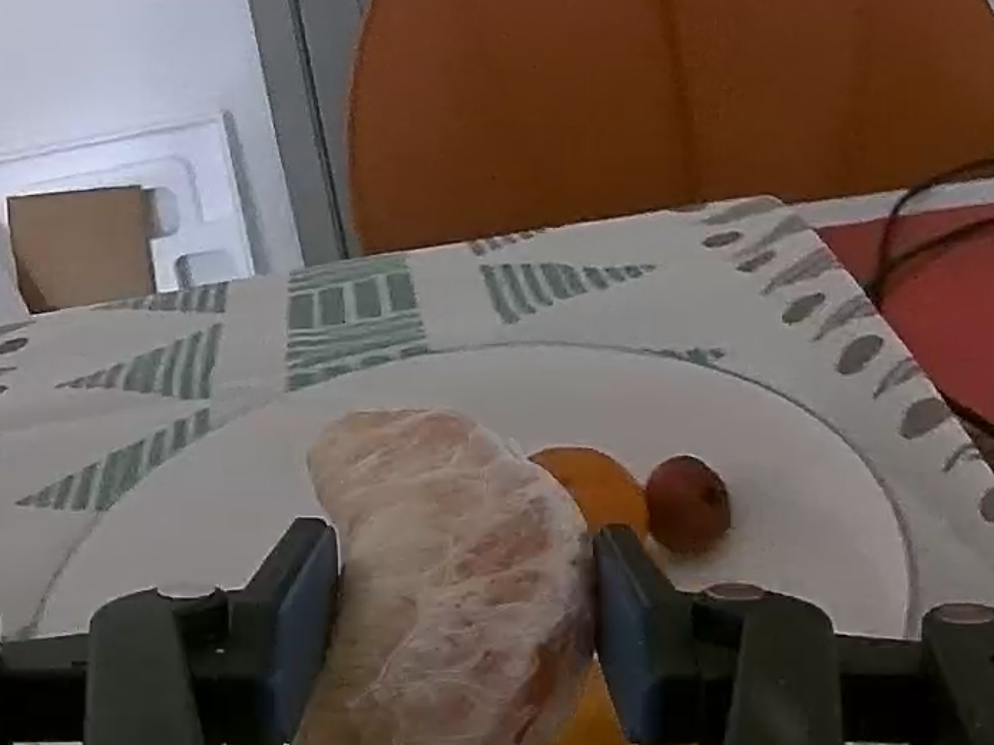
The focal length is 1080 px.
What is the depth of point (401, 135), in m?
0.689
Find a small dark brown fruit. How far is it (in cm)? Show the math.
Pixel: (689, 507)
Edge pixels: (681, 455), (696, 554)
Span in the image = √((696 − 681)² + (554 − 455)²) = 100 px
Physical span ≈ 2.7 cm
Distance from the camera = focal length × physical span / span in the image = 1080 × 2.7 / 100 = 29.2 cm
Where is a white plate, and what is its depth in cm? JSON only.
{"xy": [815, 527], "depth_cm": 25.2}
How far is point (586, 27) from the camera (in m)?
0.740
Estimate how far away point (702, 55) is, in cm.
75.9
